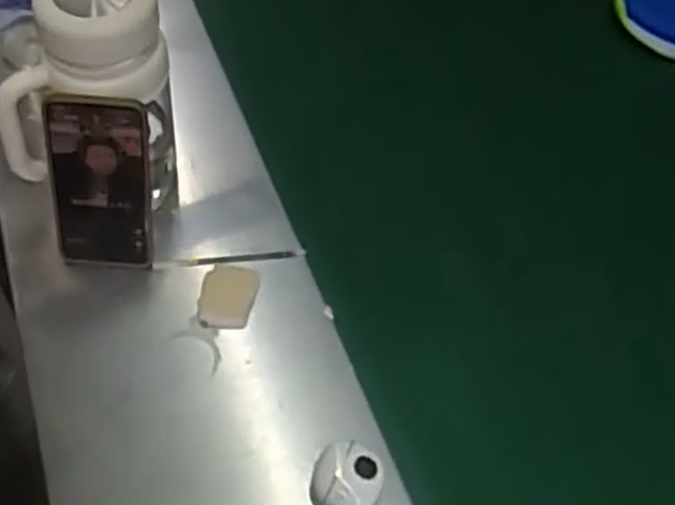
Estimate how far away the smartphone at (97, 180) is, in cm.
64.1
